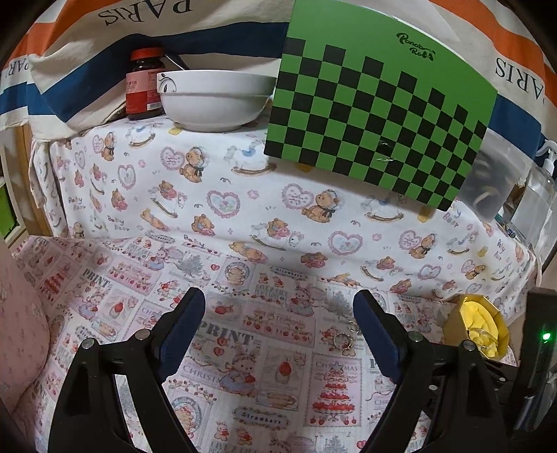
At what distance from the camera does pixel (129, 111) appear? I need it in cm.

Estimated at 19.8 centimetres.

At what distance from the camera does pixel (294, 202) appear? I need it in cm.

Estimated at 19.7 centimetres.

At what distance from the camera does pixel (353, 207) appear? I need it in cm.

Estimated at 19.1 centimetres.

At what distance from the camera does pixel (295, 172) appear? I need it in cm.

Estimated at 18.0 centimetres.

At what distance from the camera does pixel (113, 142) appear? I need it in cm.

Estimated at 18.4 centimetres.

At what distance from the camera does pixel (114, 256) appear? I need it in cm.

Estimated at 21.1 centimetres.

